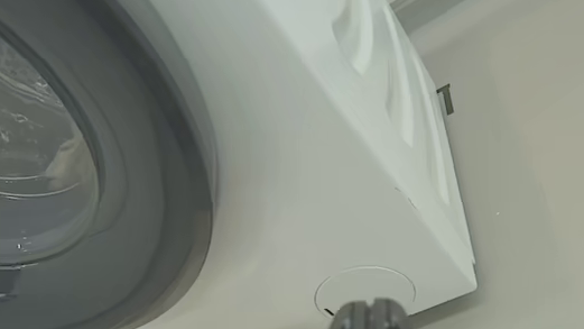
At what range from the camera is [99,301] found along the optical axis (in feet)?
1.72

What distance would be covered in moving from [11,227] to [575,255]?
0.56 m

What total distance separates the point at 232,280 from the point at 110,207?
151 mm

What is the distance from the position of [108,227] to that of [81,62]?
0.16 meters

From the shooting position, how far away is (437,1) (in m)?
1.06

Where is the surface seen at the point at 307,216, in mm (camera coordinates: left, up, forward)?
(-14, -47, 500)

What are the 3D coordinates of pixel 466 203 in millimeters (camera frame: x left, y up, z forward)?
(-222, -50, 690)

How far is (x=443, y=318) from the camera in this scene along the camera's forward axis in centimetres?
59.2

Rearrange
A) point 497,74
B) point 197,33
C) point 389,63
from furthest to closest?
point 497,74 → point 389,63 → point 197,33

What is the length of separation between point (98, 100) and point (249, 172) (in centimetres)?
12.7

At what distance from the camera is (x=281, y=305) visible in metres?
0.59

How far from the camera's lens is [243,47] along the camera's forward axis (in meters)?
0.40

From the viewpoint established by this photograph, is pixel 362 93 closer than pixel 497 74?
Yes

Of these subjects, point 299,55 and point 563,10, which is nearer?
point 299,55

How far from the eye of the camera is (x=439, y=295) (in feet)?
1.87

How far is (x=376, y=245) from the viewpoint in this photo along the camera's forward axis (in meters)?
0.52

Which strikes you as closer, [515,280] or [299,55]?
[299,55]

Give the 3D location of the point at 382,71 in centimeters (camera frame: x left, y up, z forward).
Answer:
(-9.2, 9.3, 57.6)

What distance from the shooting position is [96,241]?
496mm

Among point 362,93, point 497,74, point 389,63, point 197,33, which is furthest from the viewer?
point 497,74

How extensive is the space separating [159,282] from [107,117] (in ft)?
0.52

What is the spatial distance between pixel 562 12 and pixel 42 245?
77.2 centimetres

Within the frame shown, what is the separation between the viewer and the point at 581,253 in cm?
53.9
